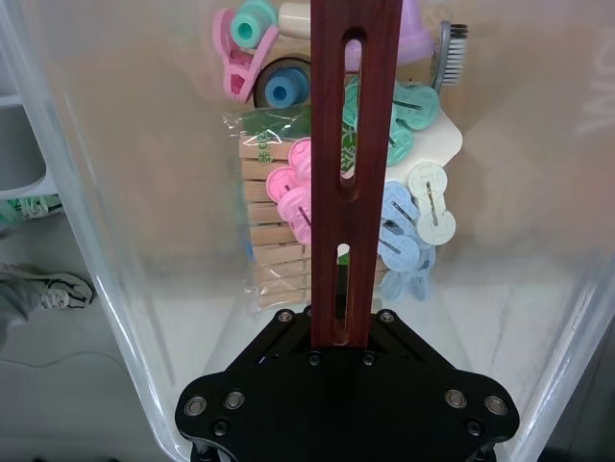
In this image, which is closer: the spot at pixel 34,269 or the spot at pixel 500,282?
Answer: The spot at pixel 500,282.
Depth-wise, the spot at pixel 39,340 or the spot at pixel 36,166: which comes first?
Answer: The spot at pixel 36,166.
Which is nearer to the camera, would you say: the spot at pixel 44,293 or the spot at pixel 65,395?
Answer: The spot at pixel 44,293.
